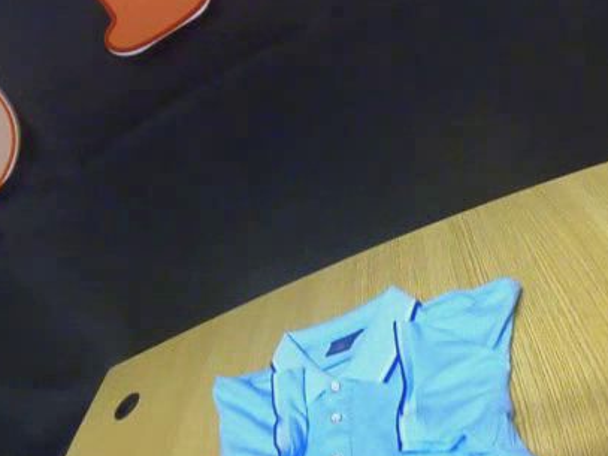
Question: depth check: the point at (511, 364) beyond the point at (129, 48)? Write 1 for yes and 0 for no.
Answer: 0

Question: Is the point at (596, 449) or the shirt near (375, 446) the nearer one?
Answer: the point at (596, 449)

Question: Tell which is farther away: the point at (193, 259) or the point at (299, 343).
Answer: the point at (193, 259)

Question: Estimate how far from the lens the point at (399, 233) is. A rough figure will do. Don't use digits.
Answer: fifty-eight centimetres

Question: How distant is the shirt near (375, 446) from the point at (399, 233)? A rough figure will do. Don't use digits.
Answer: thirty-three centimetres

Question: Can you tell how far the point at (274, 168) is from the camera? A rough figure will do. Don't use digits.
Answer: fifty-two centimetres

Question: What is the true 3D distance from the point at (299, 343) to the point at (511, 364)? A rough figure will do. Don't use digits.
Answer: twenty-three centimetres

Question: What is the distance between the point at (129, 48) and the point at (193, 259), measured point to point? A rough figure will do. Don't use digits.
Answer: thirty-one centimetres

